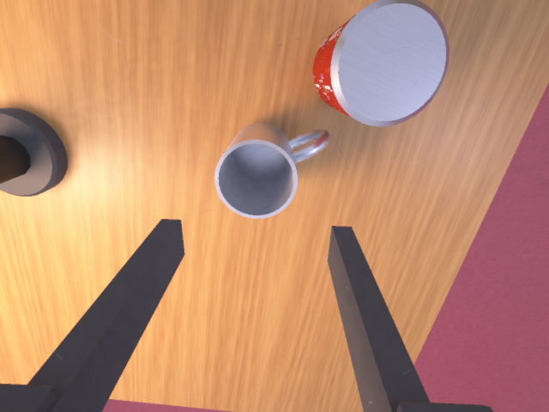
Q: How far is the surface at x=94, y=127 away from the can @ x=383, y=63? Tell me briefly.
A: The distance from the surface at x=94, y=127 to the can @ x=383, y=63 is 282 millimetres.
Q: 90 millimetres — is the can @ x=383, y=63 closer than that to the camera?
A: no
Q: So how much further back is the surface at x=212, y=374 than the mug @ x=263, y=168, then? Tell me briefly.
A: With the mug @ x=263, y=168 set to zero depth, the surface at x=212, y=374 sits at 132 millimetres.
